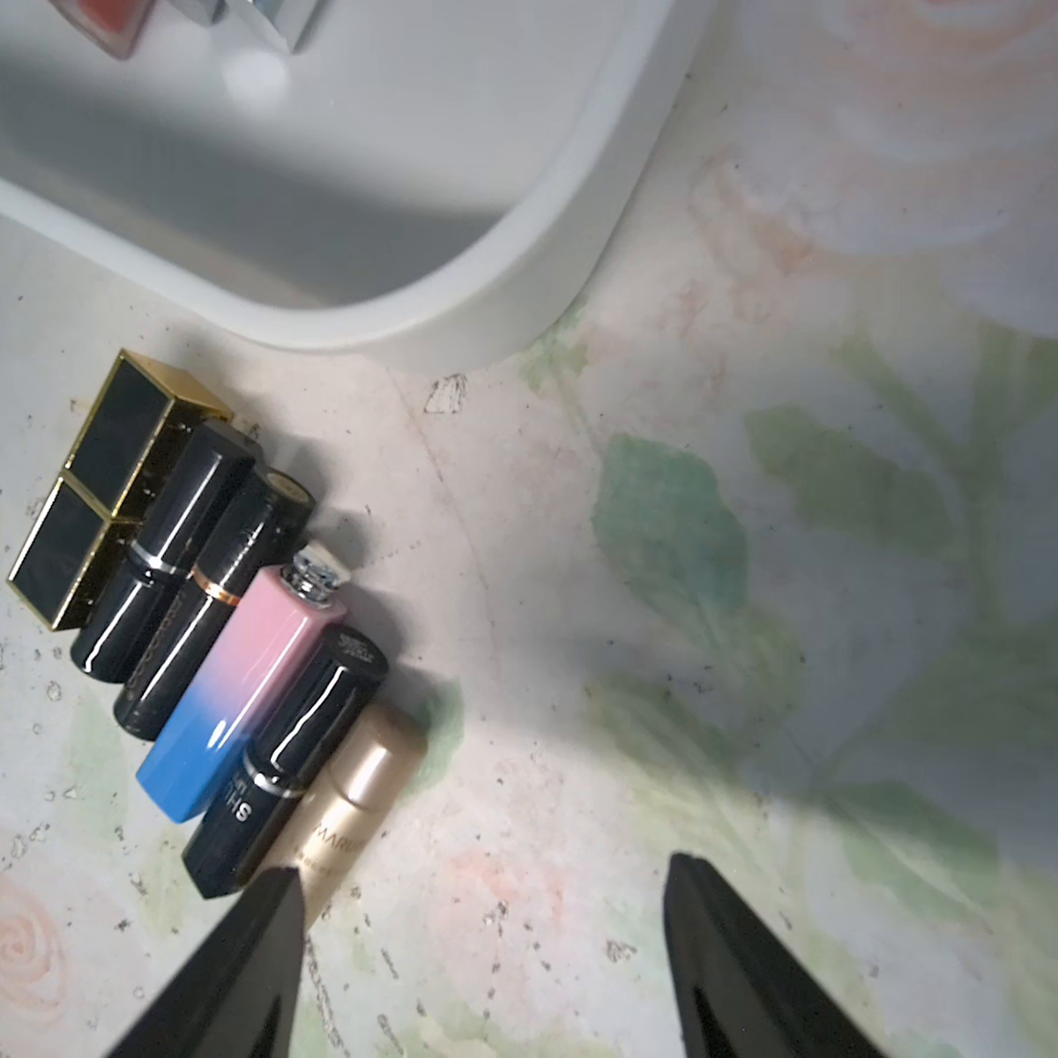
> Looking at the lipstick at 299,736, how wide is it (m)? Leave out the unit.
0.018
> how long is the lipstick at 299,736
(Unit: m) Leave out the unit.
0.076
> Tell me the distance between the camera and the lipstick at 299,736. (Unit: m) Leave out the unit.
0.150
